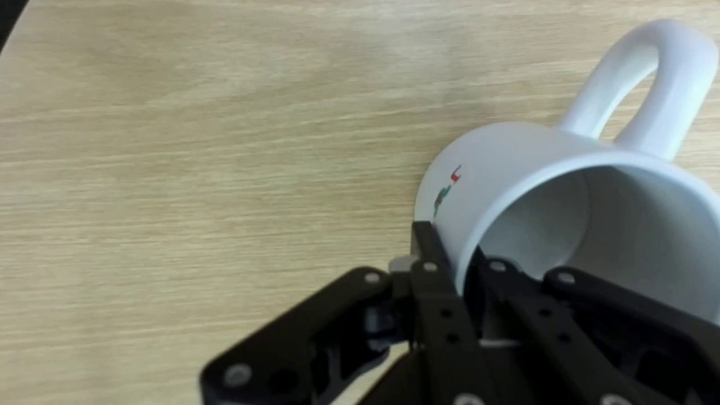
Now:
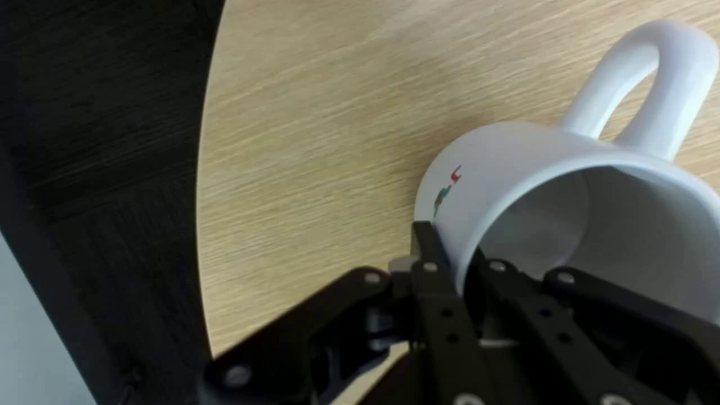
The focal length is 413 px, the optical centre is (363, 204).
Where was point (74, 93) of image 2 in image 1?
out of view
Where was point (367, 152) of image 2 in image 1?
[127, 207]
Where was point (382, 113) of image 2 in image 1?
[148, 176]
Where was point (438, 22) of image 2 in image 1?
[213, 110]
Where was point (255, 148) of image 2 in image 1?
[16, 173]
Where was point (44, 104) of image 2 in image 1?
out of view
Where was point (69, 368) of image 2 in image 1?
out of view
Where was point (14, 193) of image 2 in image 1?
out of view
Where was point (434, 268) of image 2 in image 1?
on the gripper
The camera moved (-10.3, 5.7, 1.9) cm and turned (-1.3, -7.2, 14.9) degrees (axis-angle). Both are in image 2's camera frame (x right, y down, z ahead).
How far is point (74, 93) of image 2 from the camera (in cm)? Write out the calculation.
Match in image 1: out of view, so can't triangulate
Depth ≈ 102.0 cm
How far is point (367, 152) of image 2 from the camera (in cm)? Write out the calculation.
Match in image 1: (127, 207)
Lens distortion: small
Corrected for the turn = (127, 207) rotated by (1.3, 7.2, -14.9) degrees = (198, 248)
Shift in x = 198 - 367 = -169 px
Pixels from centre = 198 - 363 = -165 px
Depth = (focal length * move right - pixels from centre * move ahead) / shift = (413 * (-10.3) - (-165) * 1.9) / (-169) = (-4253.9 - (-313.5)) / (-169) = -3940.4 / (-169) = 23.3 cm
